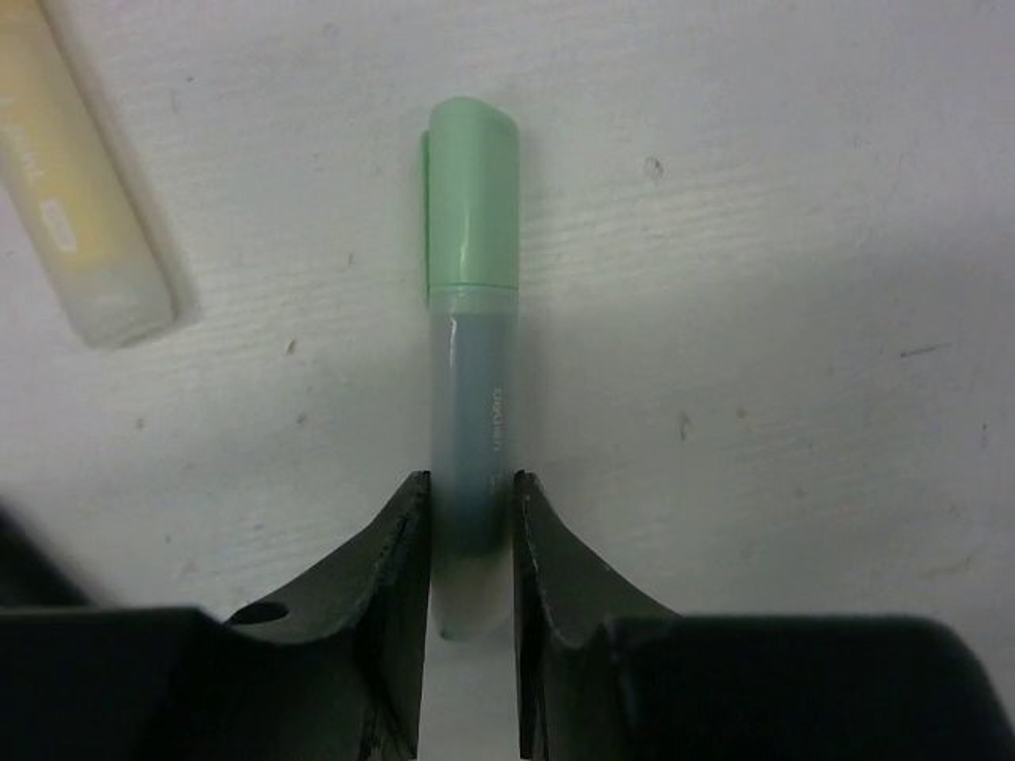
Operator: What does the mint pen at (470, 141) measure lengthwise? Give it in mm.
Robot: 115 millimeters.
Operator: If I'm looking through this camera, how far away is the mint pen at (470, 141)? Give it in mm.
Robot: 128 millimeters.
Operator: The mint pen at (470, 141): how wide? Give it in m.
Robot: 0.017 meters.
